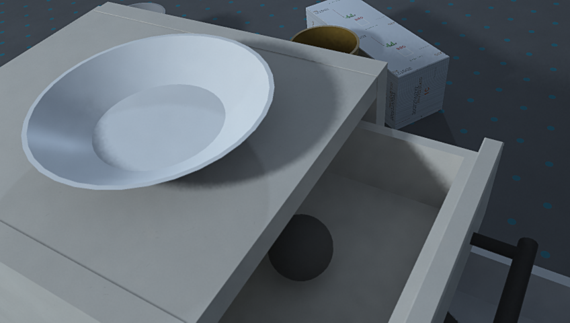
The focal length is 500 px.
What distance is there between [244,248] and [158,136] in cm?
10.4

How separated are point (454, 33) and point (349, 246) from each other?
50.6 cm

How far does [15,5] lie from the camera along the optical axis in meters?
0.961

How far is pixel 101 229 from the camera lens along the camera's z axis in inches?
10.33

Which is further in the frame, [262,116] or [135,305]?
[262,116]

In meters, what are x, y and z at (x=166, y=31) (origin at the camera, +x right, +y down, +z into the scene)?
(-0.098, -0.107, 0.412)

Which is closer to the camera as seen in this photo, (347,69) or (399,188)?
(347,69)

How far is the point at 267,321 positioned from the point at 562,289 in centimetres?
21.0

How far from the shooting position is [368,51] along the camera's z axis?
0.583 metres

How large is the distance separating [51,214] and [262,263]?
0.138 metres

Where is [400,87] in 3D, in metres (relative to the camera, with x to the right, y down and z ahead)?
(0.128, -0.082, 0.552)

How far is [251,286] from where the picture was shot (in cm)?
33.0

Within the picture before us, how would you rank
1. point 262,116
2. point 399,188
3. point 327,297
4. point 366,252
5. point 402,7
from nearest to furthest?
point 262,116
point 327,297
point 366,252
point 399,188
point 402,7

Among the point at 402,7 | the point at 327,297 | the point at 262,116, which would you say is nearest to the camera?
the point at 262,116

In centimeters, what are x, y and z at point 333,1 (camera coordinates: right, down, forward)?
(6.7, -21.9, 68.2)

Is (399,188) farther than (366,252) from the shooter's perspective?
Yes

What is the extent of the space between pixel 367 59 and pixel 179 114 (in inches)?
5.35

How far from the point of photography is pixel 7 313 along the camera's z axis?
38.2cm

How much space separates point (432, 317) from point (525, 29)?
625 millimetres

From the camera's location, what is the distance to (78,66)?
0.338 meters

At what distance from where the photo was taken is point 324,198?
1.245 feet

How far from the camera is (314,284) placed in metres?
0.326

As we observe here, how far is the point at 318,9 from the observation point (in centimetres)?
66.8
